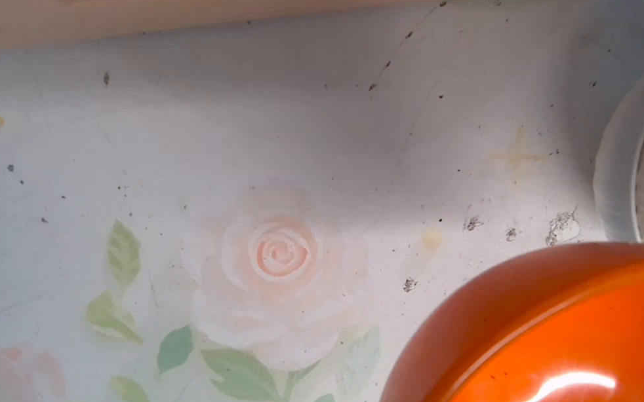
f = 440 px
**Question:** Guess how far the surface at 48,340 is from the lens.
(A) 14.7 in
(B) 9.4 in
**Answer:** B

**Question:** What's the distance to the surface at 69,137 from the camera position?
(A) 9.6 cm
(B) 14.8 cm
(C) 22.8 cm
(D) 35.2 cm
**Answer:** C

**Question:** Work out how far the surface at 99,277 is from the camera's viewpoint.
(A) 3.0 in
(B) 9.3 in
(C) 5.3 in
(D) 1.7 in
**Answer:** B

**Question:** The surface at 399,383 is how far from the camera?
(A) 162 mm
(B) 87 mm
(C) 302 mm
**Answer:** B

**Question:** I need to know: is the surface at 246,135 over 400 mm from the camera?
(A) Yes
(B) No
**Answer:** B

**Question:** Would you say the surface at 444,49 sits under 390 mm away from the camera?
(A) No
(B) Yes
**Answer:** B

